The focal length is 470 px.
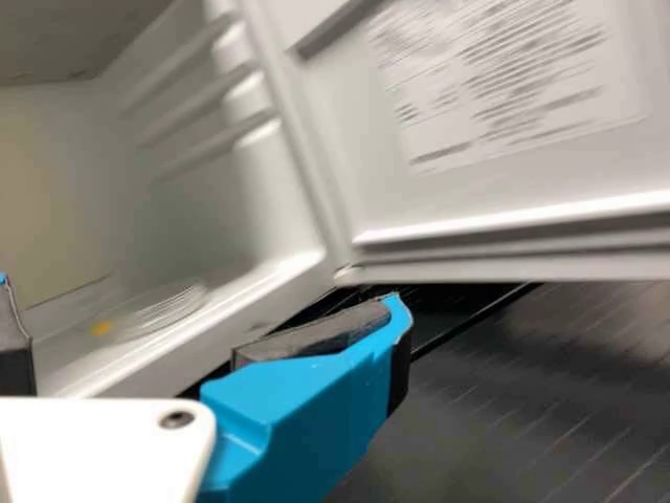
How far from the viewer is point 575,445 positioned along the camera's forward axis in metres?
0.175

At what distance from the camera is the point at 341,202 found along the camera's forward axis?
381mm

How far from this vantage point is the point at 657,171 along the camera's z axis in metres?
0.225

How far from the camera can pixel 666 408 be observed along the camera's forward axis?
0.177 metres

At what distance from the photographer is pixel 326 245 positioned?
1.265 ft
